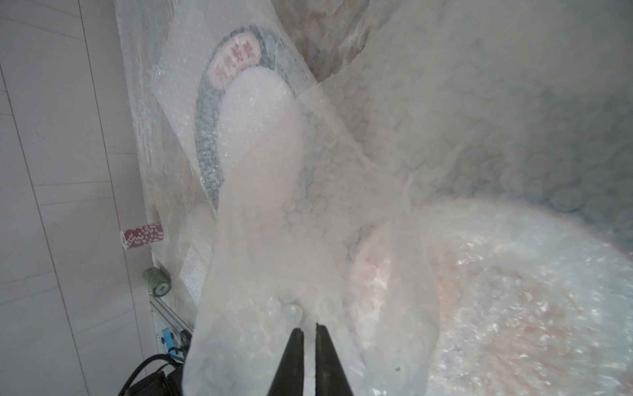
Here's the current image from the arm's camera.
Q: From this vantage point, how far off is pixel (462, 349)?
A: 0.164 m.
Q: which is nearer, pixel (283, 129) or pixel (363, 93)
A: Pixel (363, 93).
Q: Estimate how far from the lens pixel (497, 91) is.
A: 0.130 m.
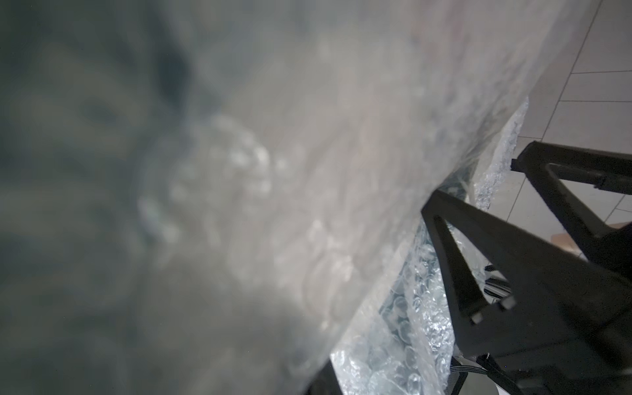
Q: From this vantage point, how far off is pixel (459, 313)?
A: 0.117 m.
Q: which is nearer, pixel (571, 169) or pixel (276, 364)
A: Pixel (276, 364).
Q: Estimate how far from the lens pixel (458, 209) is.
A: 0.111 m.
